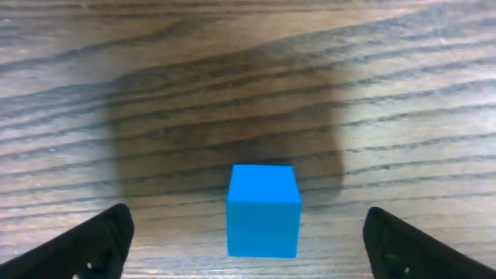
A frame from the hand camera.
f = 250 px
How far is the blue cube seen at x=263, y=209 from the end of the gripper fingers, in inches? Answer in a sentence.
Right now, the blue cube seen at x=263, y=209 is 0.8 in from the gripper tips.
